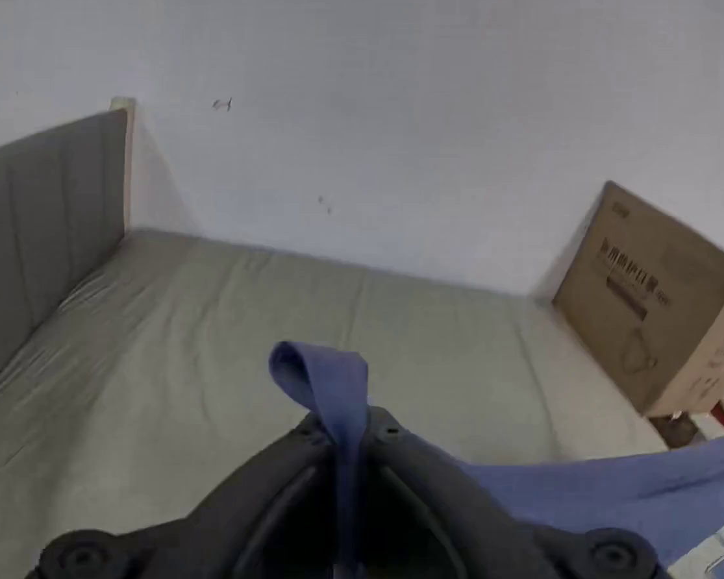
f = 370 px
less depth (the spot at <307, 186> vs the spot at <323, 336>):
The spot at <323, 336>.
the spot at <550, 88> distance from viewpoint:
89.5 cm.
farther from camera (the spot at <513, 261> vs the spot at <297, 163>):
The spot at <513, 261>.
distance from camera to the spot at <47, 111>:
74.1 cm.
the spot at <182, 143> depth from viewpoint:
87.7 cm.
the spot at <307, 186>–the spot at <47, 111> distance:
85.5 cm.
